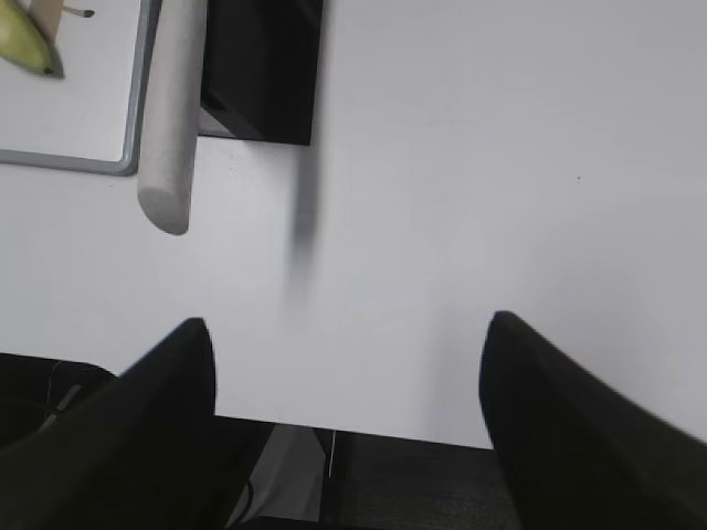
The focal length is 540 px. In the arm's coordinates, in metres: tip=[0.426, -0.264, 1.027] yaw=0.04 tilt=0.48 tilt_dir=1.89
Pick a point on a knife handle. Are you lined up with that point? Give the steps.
Knife handle: at (171, 122)
Where the gripper would land: (395, 293)
Gap right in the image ≈ -0.084 m
Gap up in the image ≈ 0.079 m
Image right, in the arm's axes = (cos(yaw), sin(yaw)) = (cos(0.04), sin(0.04)) = (0.999, 0.040)
Image up, in the arm's axes = (-sin(yaw), cos(yaw)) = (-0.040, 0.999)
Move = gap right · image right + gap up · image up = -0.084 · (0.999, 0.040) + 0.079 · (-0.040, 0.999) = (-0.087, 0.076) m
Target = tip + move = (0.426, -0.264) + (-0.087, 0.076) = (0.339, -0.188) m
Distance to move = √((-0.087)² + 0.076²) = 0.116 m
Lined up (within 0.02 m)? 0.116 ≥ 0.02, so no
